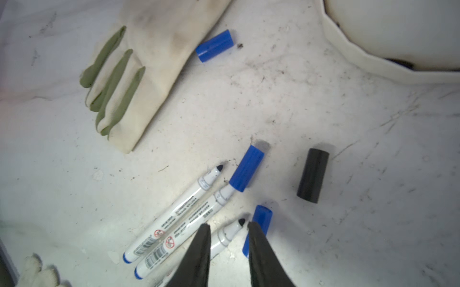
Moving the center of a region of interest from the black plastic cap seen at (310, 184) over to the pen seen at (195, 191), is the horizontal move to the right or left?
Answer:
Left
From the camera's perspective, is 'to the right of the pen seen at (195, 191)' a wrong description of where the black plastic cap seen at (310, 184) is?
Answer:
No
